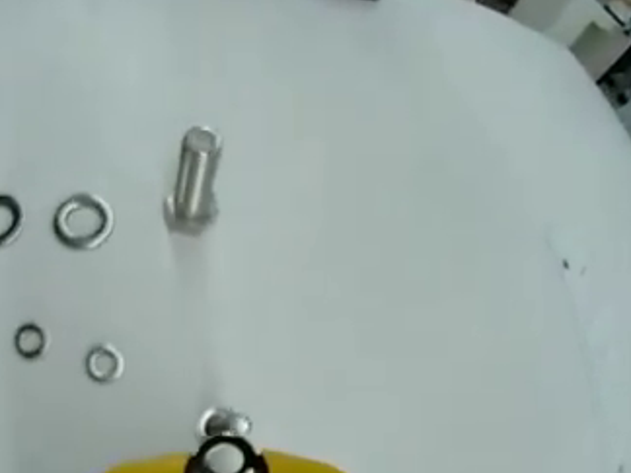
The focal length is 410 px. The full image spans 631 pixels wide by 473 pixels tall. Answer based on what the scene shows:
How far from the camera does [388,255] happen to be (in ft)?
0.892

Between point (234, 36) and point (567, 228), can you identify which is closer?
point (234, 36)

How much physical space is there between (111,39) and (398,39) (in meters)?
0.300

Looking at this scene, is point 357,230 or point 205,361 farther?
point 357,230

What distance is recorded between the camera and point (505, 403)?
25.8cm

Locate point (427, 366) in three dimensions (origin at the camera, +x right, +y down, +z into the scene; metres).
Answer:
(0.073, 0.079, 0.246)

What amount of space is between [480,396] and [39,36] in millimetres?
438

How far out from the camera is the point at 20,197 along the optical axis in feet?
0.650

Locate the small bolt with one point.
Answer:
[222,425]

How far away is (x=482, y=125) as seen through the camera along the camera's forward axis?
0.402 meters

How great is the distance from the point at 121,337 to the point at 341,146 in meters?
0.203

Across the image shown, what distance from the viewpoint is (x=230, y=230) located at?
0.238m

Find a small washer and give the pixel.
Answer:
[228,462]

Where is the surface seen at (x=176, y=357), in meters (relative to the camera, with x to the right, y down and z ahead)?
(-0.069, 0.061, 0.193)

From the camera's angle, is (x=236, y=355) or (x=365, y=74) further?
(x=365, y=74)

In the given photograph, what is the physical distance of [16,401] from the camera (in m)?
0.150

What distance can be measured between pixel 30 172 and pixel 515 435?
0.372m

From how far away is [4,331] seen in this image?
0.163 meters

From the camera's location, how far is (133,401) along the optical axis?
0.174 metres
